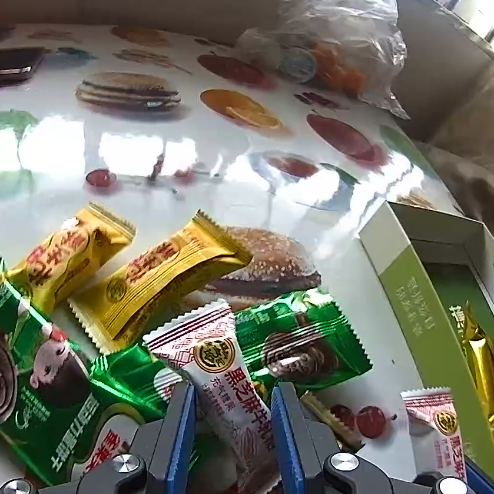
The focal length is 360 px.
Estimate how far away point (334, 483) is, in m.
0.073
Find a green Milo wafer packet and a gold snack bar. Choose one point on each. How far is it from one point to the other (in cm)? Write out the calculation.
Green Milo wafer packet: at (5, 354), depth ≈ 11.6 cm
Gold snack bar: at (113, 309), depth ≈ 15.2 cm
Offset in the image plane ≈ 3.8 cm
Depth offset = 15.2 - 11.6 = 3.6 cm
Distance = √(offset in the image plane² + depth offset²) = √(3.8² + 3.6²) = 5.2 cm
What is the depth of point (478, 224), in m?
0.270
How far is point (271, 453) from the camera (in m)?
0.117
